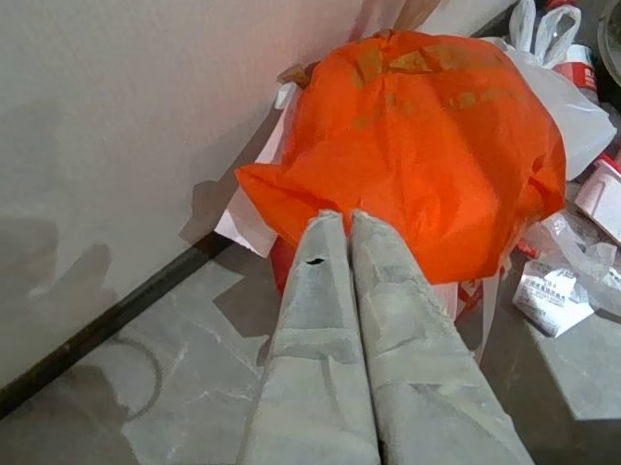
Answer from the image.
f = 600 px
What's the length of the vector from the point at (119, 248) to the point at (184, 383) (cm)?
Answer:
20.1 centimetres.
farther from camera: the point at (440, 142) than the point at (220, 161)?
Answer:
No.
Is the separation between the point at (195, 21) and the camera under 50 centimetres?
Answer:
Yes.
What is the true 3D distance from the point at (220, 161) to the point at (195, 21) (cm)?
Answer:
19.1 centimetres.
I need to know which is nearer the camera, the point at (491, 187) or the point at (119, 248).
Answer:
The point at (491, 187).
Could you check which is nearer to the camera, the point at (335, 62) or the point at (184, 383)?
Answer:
The point at (335, 62).
